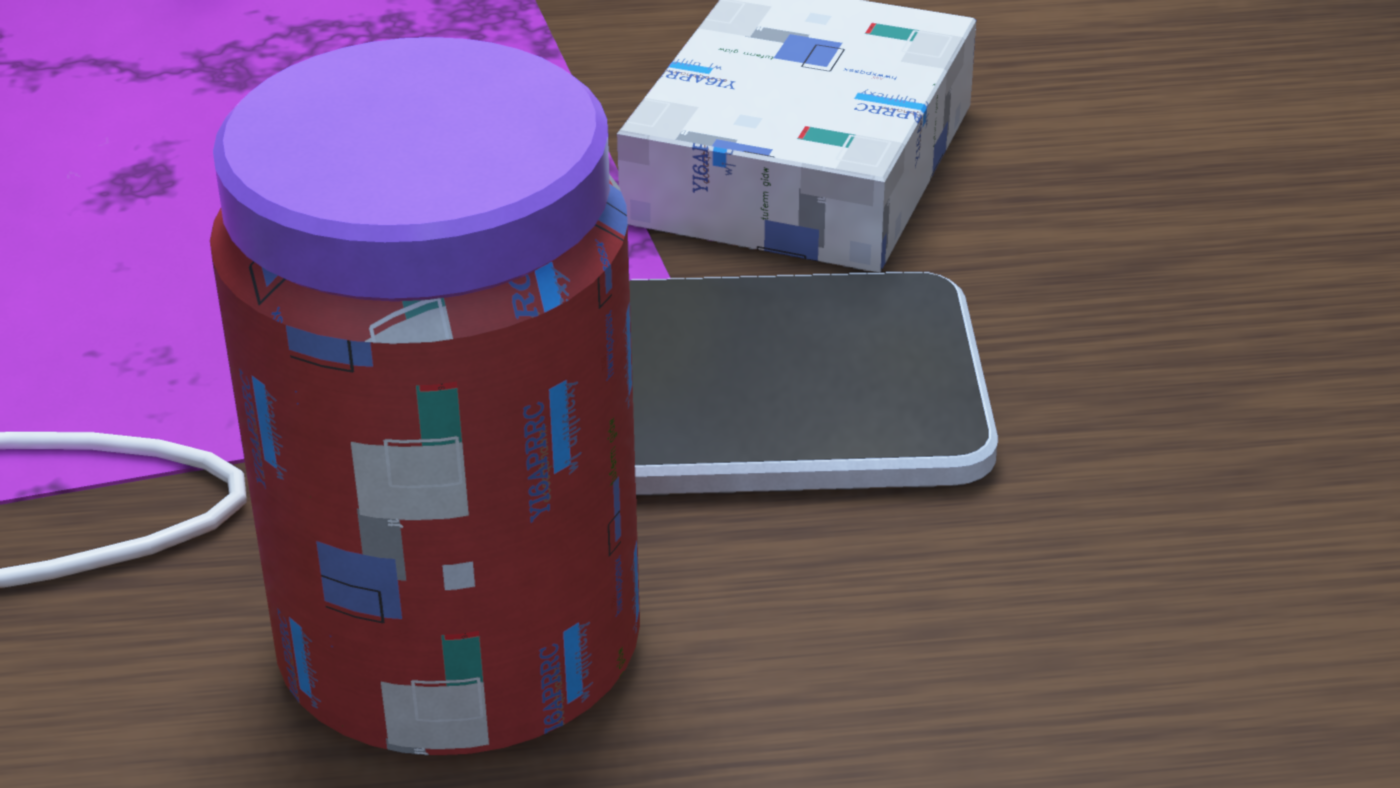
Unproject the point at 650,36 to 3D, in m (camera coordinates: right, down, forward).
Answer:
(-0.015, -0.107, 0.681)

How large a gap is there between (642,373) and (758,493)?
0.141ft

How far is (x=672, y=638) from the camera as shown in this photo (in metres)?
0.471

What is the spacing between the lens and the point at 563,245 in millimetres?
386

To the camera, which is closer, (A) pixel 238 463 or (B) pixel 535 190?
(B) pixel 535 190

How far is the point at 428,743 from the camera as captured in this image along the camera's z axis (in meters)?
0.435

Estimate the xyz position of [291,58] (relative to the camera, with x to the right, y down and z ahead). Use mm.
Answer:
(-120, -98, 669)

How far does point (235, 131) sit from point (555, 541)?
0.092 metres

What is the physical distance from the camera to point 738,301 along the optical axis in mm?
552

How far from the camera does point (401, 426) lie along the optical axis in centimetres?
38.9

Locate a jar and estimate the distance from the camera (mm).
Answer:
[433, 388], 384 mm

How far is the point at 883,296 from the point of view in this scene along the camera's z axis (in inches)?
21.79

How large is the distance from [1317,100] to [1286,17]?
0.165ft

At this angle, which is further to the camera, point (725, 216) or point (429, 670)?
point (725, 216)

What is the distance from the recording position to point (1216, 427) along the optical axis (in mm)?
526

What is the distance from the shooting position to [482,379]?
15.19 inches

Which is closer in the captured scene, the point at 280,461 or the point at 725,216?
the point at 280,461

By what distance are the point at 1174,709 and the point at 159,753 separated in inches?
7.87
